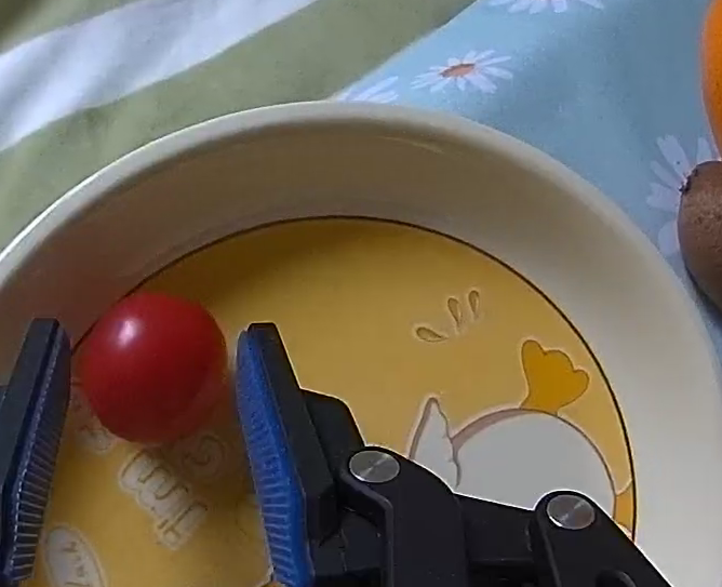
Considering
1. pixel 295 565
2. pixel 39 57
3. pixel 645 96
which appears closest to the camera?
pixel 295 565

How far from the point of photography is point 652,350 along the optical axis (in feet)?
0.567

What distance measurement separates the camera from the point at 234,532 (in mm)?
148

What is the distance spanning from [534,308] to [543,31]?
12.0 centimetres

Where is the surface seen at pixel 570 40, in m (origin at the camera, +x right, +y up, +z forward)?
(0.087, 0.092, 0.241)

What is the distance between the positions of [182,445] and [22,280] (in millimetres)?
54

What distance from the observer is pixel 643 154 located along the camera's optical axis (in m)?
0.229

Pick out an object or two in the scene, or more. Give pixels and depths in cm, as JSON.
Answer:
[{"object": "red cherry tomato", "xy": [156, 379], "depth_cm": 13.2}, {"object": "cream bowl", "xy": [691, 363], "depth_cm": 16.6}]

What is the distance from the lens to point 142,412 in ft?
0.437

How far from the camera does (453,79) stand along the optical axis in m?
0.225

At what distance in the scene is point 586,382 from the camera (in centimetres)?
18.3

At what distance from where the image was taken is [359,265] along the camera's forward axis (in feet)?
0.577

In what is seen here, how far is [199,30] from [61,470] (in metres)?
0.366

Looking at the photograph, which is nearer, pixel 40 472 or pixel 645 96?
pixel 40 472

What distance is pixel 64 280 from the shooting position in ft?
0.446

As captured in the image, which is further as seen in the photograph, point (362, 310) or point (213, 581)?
point (362, 310)

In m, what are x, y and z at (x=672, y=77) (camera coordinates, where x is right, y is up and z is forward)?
(0.137, 0.080, 0.250)
